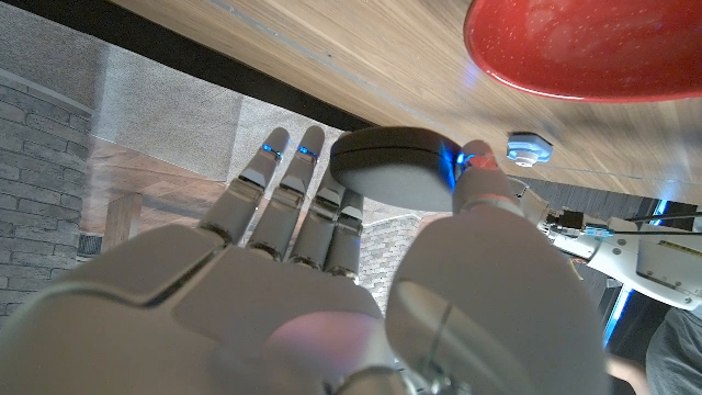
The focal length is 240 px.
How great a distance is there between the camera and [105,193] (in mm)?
480

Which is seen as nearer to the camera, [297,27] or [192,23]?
[297,27]

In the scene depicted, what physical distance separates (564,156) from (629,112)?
0.882 feet

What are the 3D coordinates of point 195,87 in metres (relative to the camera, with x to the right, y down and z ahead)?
(-0.315, -0.224, 0.508)

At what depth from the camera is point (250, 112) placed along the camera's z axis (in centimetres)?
56.7

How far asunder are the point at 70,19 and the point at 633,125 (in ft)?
2.926

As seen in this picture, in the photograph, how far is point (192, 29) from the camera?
461mm

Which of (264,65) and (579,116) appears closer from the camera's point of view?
(579,116)

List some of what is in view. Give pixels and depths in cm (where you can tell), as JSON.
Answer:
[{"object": "case", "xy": [392, 170]}, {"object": "bowl", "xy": [580, 49], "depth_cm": 18.4}]

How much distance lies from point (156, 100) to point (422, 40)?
50.9 centimetres

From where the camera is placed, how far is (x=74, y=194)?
1.508 feet

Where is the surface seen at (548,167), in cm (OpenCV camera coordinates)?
(53.6, -8.8, 64.2)

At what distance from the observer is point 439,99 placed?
1.419ft

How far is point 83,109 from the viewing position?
0.439m

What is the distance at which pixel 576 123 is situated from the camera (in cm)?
36.1

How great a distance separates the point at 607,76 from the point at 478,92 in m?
0.192

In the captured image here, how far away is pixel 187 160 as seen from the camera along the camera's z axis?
0.530 metres
